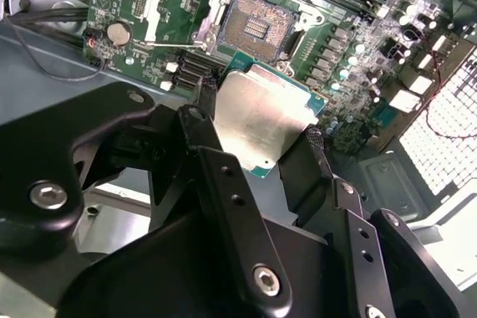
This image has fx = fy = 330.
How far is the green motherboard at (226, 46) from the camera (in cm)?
29.1
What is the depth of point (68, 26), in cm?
31.4
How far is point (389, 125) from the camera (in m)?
0.33
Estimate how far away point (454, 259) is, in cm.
50.4
